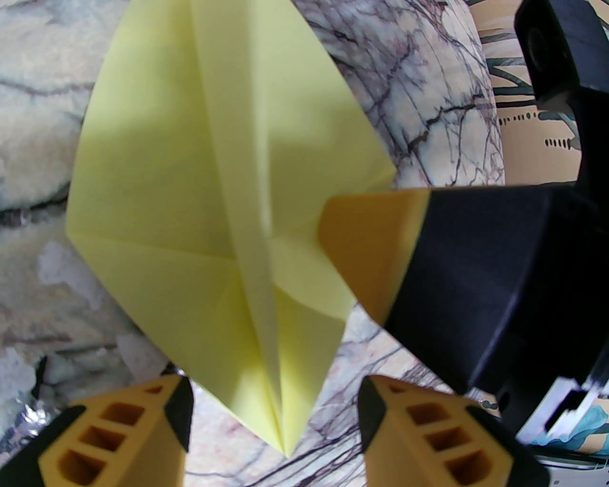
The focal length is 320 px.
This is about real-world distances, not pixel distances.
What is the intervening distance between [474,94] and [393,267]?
33.1cm

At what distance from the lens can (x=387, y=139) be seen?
0.525ft

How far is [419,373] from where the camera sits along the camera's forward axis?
0.716ft

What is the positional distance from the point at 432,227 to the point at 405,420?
0.046m

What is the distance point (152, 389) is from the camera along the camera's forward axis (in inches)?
3.03

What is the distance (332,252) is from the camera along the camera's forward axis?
0.329 ft

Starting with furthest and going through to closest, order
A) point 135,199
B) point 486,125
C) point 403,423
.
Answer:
point 486,125
point 135,199
point 403,423

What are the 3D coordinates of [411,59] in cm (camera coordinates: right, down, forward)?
(9.4, -12.1, 17.9)

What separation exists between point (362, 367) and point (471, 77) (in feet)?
1.097

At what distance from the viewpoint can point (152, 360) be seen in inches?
3.55

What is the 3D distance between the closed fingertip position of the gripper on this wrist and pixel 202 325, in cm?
2.5

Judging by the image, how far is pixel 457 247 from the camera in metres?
0.064

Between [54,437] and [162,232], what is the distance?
66mm

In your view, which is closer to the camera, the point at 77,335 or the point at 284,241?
the point at 77,335

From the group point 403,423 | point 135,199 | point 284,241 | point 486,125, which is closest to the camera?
point 403,423

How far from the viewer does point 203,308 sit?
0.097 m

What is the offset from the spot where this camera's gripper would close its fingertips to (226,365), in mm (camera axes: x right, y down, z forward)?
(-12, -1, 11)

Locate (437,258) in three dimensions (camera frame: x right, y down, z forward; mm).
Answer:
(38, 6, 67)

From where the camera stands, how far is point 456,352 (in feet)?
0.215

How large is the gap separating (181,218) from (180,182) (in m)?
0.011

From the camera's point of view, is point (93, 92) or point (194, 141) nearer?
point (93, 92)

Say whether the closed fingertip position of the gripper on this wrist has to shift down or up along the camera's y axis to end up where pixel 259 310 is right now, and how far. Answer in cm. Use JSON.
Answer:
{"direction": "up", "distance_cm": 1.9}

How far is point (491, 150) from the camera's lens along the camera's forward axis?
12.62 inches

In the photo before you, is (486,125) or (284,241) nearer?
(284,241)

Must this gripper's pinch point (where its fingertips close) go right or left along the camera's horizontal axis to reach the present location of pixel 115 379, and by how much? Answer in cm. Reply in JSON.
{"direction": "left", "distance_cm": 4.5}

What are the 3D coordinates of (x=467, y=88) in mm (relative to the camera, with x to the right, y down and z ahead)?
(206, -156, 263)
